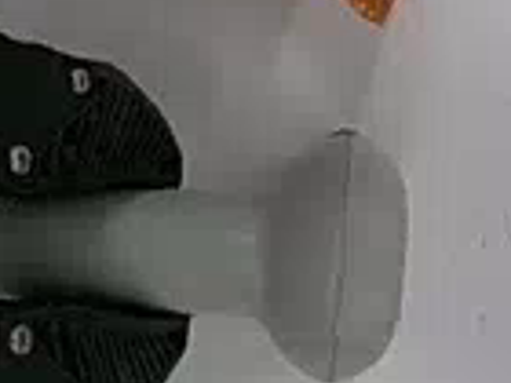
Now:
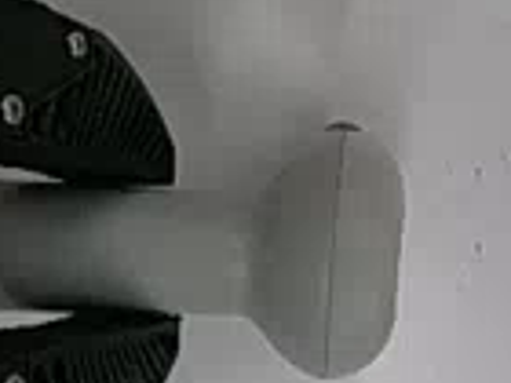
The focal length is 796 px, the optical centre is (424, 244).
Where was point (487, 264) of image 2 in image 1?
[487, 330]
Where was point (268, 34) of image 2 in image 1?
[299, 89]
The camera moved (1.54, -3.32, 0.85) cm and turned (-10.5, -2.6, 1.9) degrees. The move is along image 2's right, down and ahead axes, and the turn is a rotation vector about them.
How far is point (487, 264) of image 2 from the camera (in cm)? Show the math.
Match in image 1: (487, 330)
Lens distortion: small
Corrected for the turn = (487, 330) rotated by (10.5, 2.6, -1.9) degrees = (524, 181)
Disparity in y = 181 - 264 = -83 px
Pixels from centre = 181 - 244 = -63 px
Depth = (focal length · move down - pixels from centre · move ahead) / disparity = (796 · (-3.32) - (-63) · 0.85) / (-83) = (-2642.72 - (-53.55)) / (-83) = -2589.17 / (-83) = 31.2 cm
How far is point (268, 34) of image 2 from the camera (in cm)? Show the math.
Match in image 1: (299, 89)
Lens distortion: small
Corrected for the turn = (299, 89) rotated by (10.5, 2.6, -1.9) degrees = (322, -64)
Disparity in y = -64 - 34 = -98 px
Pixels from centre = -64 - 244 = -308 px
Depth = (focal length · move down - pixels from centre · move ahead) / disparity = (796 · (-3.32) - (-308) · 0.85) / (-98) = (-2642.72 - (-261.8)) / (-98) = -2380.92 / (-98) = 24.3 cm
